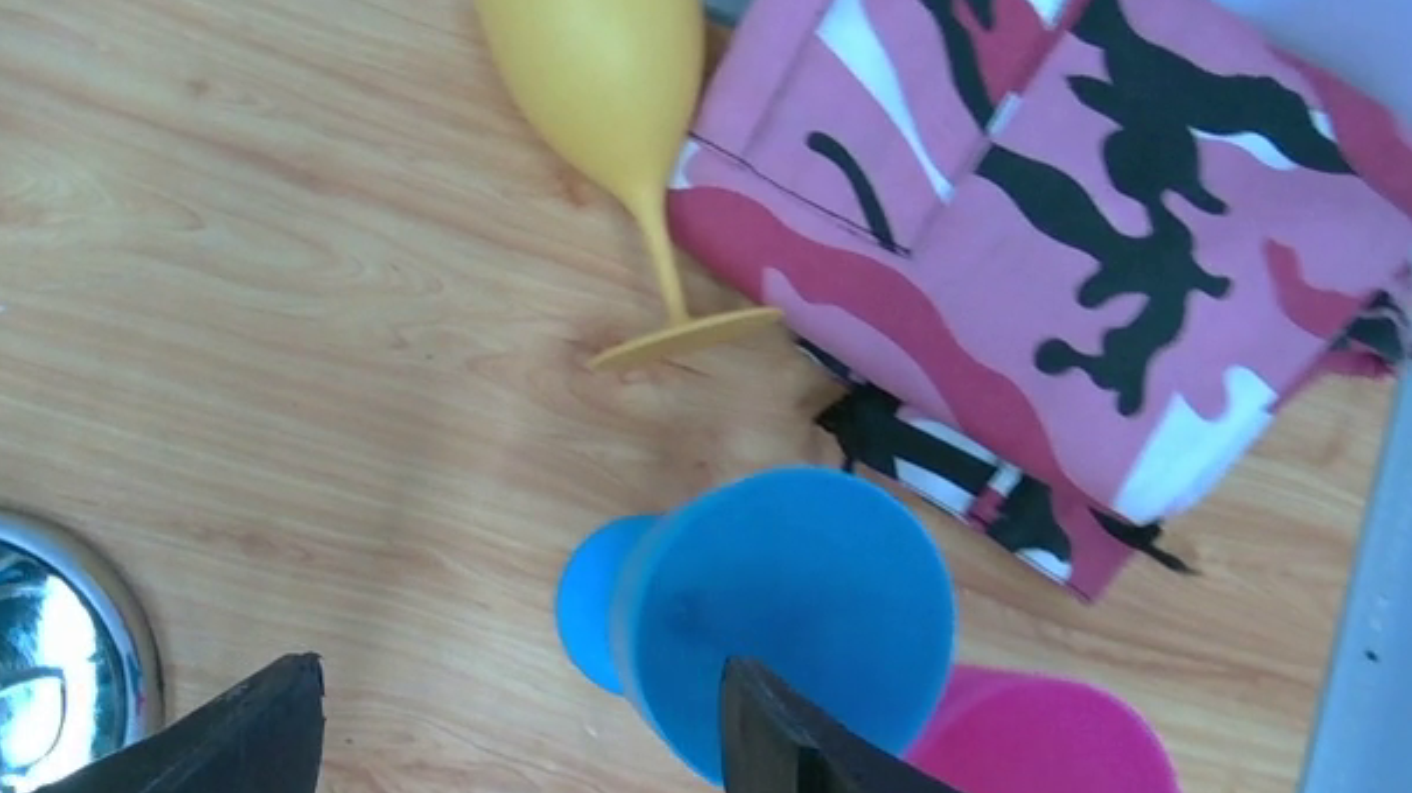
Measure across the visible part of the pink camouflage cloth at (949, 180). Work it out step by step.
Real size ≈ 23.9 cm
Edges: (730, 50), (1300, 388)
Size in the image = √((1300 − 730)² + (388 − 50)²) = 663 px
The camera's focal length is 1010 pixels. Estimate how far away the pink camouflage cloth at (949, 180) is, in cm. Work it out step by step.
Depth = focal length × real size ÷ size in the image = 1010 × 23.9 ÷ 663 = 36.4 cm
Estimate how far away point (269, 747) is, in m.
0.119
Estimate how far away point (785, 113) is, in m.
0.368
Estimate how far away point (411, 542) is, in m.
0.397
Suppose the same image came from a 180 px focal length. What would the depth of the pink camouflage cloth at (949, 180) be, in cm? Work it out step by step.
Depth = focal length × real size ÷ size in the image = 180 × 23.9 ÷ 663 = 6.5 cm
